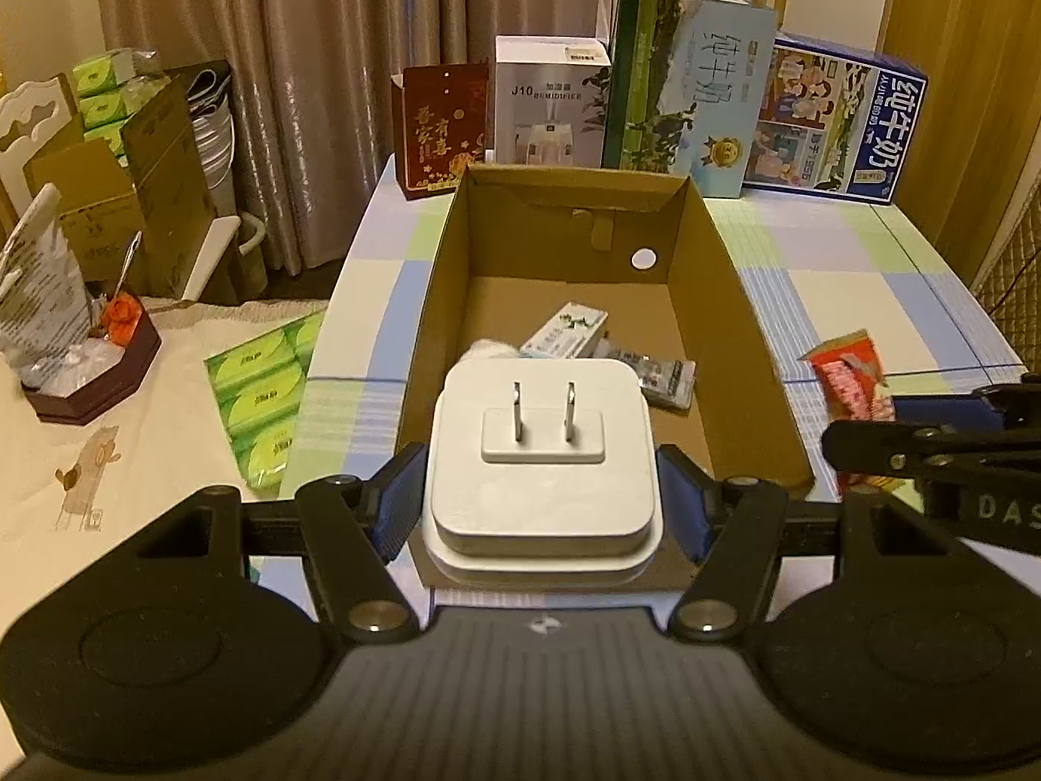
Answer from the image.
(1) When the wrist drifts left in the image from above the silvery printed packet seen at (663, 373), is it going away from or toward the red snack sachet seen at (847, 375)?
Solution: away from
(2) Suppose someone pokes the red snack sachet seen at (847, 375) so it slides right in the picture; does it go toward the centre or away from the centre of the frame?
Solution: away from the centre
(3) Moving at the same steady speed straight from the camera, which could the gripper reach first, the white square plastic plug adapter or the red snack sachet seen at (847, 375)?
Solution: the white square plastic plug adapter
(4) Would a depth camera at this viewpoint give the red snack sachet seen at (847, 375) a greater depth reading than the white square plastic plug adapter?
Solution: yes
